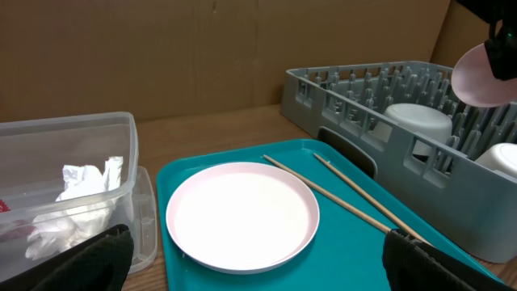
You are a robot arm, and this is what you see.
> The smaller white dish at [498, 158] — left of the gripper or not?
No.
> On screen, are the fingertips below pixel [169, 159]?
Yes.
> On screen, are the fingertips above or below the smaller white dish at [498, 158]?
Below.
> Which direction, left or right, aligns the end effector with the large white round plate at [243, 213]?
Left.
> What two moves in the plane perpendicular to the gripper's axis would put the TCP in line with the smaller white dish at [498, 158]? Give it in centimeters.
26.5 cm right, 6.7 cm down.
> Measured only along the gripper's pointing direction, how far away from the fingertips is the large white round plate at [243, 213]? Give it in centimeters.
19.5 cm.
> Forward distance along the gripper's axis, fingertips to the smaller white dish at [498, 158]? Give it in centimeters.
18.3 cm.
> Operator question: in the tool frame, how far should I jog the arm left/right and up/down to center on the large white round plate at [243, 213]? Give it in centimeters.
2.0 cm left, 15.4 cm down.
